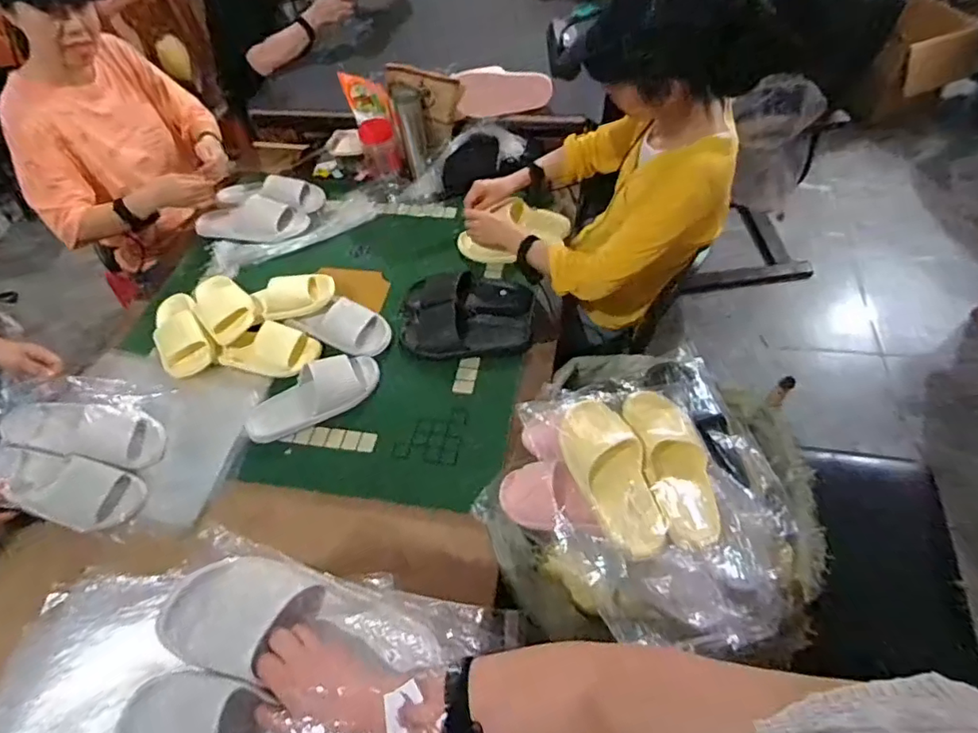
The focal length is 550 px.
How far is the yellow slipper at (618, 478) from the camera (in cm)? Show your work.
Opposite edges: (576, 402), (658, 551)
Real size across the view: about 24.8 cm
Size in the image = sqrt((658 - 576)^2 + (551 - 402)^2) = 170 px
Depth = focal length * real size / size in the image = 550 * 24.8 / 170 = 80.2 cm
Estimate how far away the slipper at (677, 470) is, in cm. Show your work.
Opposite edges: (648, 391), (708, 547)
Real size across the view: about 24.9 cm
Size in the image = sqrt((708 - 648)^2 + (547 - 391)^2) = 167 px
Depth = focal length * real size / size in the image = 550 * 24.9 / 167 = 82.0 cm
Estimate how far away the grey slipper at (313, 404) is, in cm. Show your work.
Opposite edges: (245, 424), (378, 365)
Real size across the view: about 27.7 cm
Size in the image = sqrt((378 - 245)^2 + (424 - 365)^2) = 145 px
Depth = focal length * real size / size in the image = 550 * 27.7 / 145 = 105.1 cm
